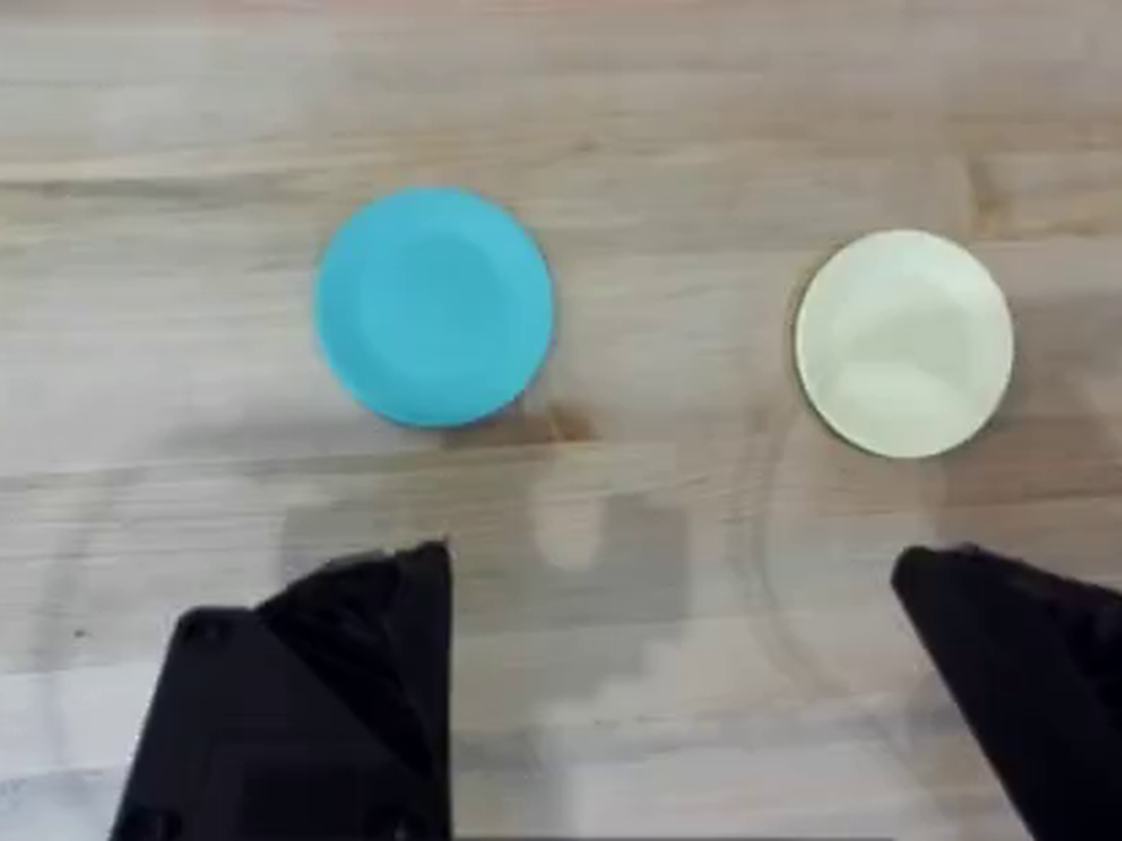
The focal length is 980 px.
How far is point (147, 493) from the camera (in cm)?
46.3
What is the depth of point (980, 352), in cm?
50.2
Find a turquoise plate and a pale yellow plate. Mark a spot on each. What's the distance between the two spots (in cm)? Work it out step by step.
Turquoise plate: at (436, 306), depth: about 47.4 cm
Pale yellow plate: at (904, 342), depth: about 50.0 cm
Difference across the image: about 23.7 cm
Depth difference = 50.0 - 47.4 = 2.6 cm
Distance = sqrt(difference across the image^2 + depth difference^2) = sqrt(23.7^2 + 2.6^2) = 23.8 cm
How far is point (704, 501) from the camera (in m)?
0.49
